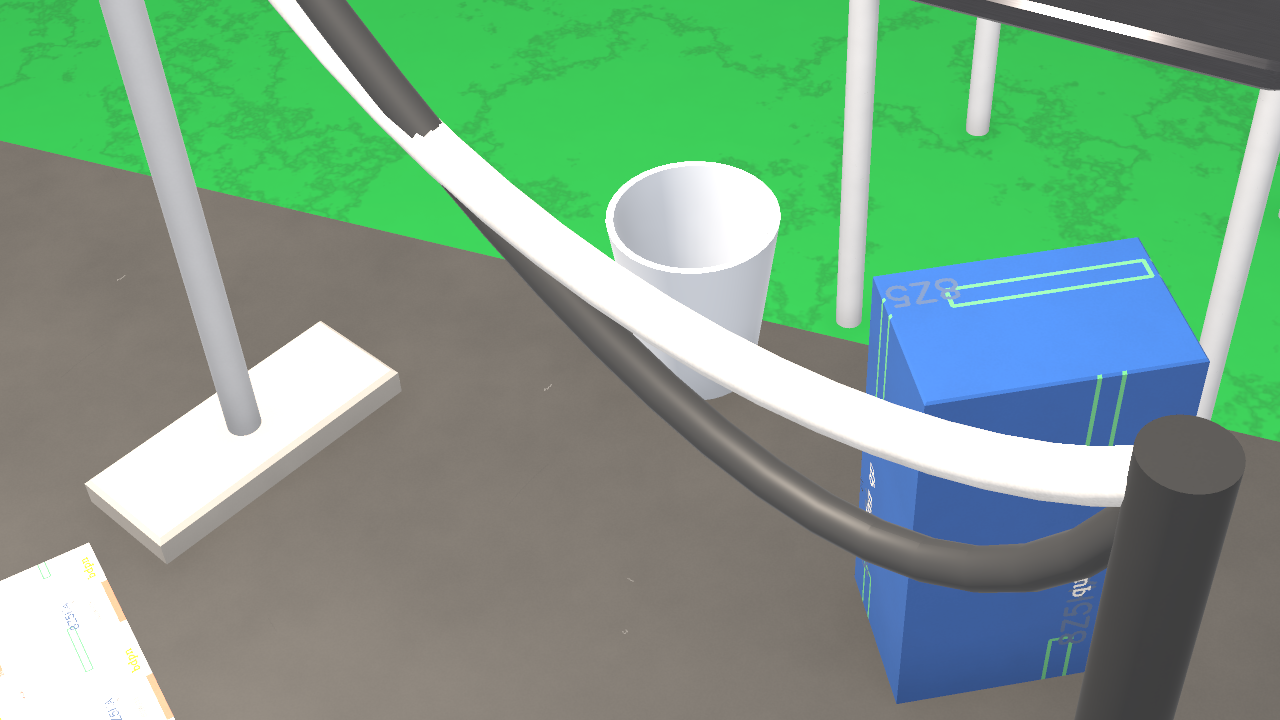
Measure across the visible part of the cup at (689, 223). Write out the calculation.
Actual size ≈ 7.2 cm
Edge pixels: (623, 186), (770, 269)
Size in the image = sqrt((770 - 623)^2 + (269 - 186)^2) = 169 px
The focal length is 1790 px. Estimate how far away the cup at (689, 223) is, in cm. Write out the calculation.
Depth = focal length * actual size / size in the image = 1790 * 7.2 / 169 = 76.3 cm
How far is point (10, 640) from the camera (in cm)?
67.9
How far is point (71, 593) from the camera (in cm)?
69.4
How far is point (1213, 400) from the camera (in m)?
1.761
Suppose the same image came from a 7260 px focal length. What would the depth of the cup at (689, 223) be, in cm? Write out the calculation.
Depth = focal length * actual size / size in the image = 7260 * 7.2 / 169 = 309.3 cm
